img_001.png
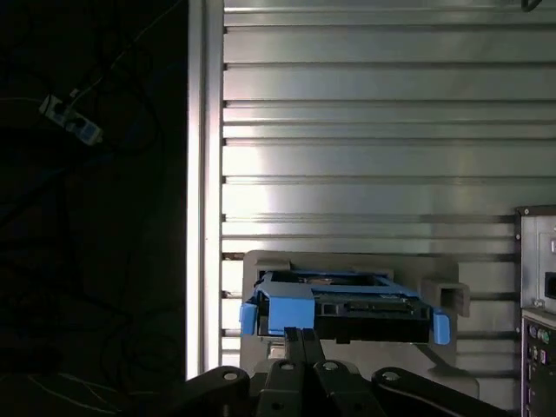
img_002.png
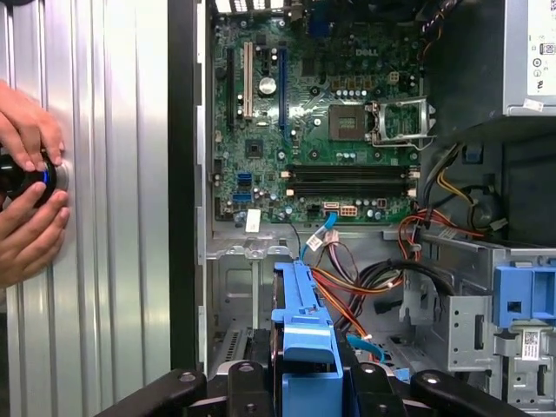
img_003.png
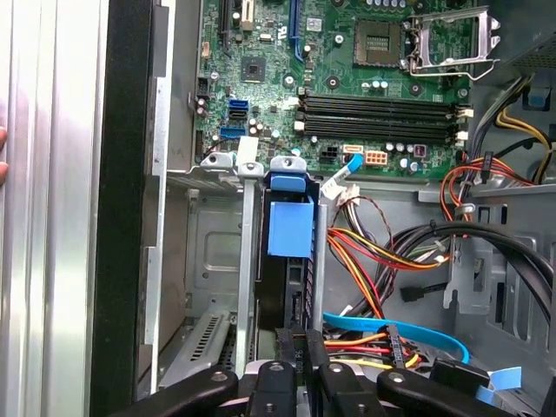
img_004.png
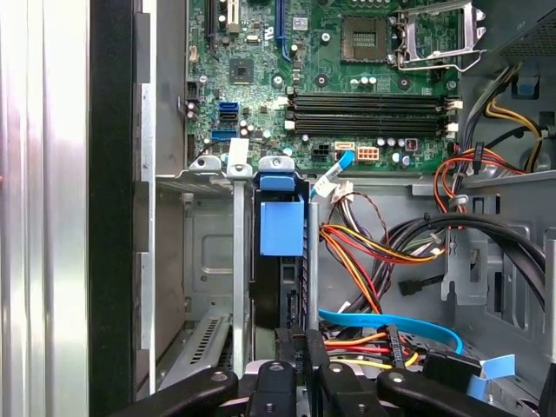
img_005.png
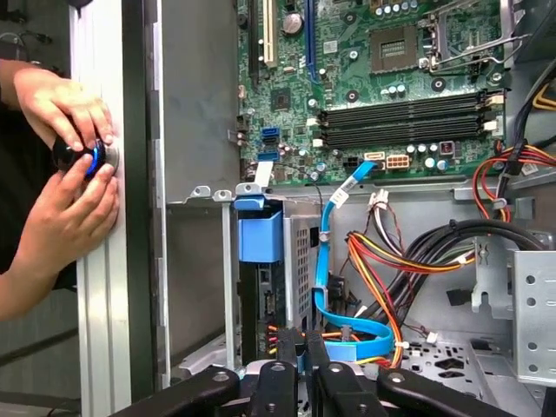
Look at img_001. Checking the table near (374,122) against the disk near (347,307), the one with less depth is the disk.
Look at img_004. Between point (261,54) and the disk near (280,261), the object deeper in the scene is point (261,54).
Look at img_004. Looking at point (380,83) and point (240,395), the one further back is point (380,83).
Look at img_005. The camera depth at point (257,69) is 35.5 centimeters.
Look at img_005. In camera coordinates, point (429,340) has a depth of 30.8 centimeters.
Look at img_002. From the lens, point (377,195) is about 40.7 centimeters away.
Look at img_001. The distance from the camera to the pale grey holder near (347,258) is 34.7 centimeters.
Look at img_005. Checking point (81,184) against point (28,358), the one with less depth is point (81,184).
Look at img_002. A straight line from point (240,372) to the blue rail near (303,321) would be 3.7 centimeters long.
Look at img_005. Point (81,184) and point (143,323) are 27.8 centimeters apart.
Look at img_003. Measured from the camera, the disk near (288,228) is 16.7 centimeters away.
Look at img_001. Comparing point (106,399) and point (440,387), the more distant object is point (106,399).
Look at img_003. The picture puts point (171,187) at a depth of 25.1 centimeters.
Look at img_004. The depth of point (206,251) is 32.3 centimeters.
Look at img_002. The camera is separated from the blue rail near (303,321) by 13.5 centimeters.
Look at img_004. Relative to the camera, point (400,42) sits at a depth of 31.0 centimeters.
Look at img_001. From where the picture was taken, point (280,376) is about 10.3 centimeters away.
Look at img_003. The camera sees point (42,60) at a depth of 31.6 centimeters.
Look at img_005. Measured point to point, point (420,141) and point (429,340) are 18.0 centimeters apart.
